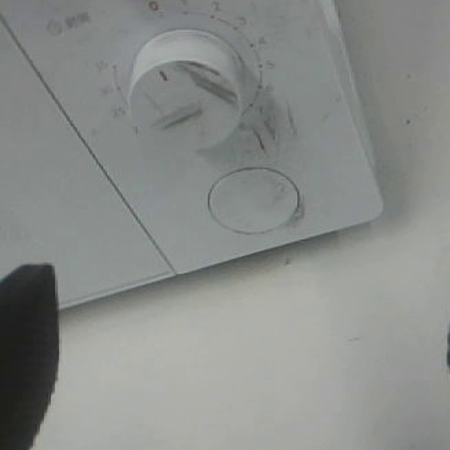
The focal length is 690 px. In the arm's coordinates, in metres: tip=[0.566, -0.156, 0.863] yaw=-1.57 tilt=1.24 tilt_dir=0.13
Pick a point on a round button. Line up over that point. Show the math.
Round button: at (253, 198)
Going straight down, the gripper lands: below the picture
Gap right in the picture ≈ -0.028 m
Gap up in the picture ≈ 0.114 m
Picture right, in the arm's axes = (cos(yaw), sin(yaw)) = (cos(-1.57), sin(-1.57)) = (0.001, -1.000)
Picture up, in the arm's axes = (-sin(yaw), cos(yaw)) = (1.000, 0.001)
Move = gap right × picture right + gap up × picture up = -0.028 × (0.001, -1.000) + 0.114 × (1.000, 0.001) = (0.114, 0.028) m
Goal = tip + move = (0.566, -0.156) + (0.114, 0.028) = (0.680, -0.128) m
Distance to move = √(0.114² + 0.028²) = 0.117 m
Lined up before the move (within 0.02 m)? 0.117 ≥ 0.02, so no
